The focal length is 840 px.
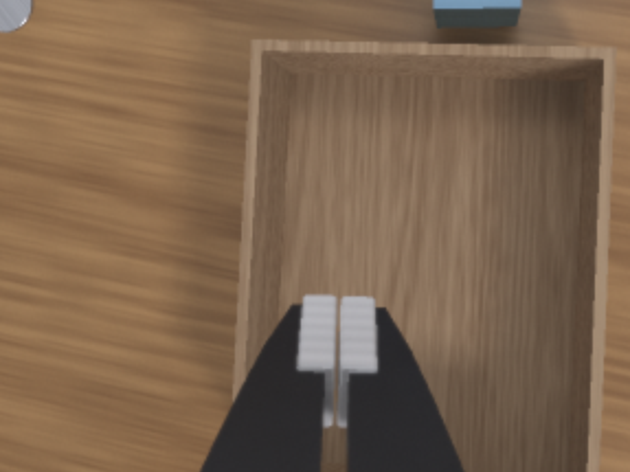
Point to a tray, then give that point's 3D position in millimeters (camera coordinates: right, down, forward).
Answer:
(446, 244), at (44, 3, 277)

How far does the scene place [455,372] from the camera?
0.278 m

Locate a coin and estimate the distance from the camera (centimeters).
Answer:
[7, 5], 30.5 centimeters

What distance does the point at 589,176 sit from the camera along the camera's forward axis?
0.249 metres

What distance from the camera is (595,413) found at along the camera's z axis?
0.231 m

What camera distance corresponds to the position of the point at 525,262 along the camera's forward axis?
27.3 centimetres

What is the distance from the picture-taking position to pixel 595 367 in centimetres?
23.0

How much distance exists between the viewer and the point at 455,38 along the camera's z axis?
27.8cm

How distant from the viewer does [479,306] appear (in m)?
0.276
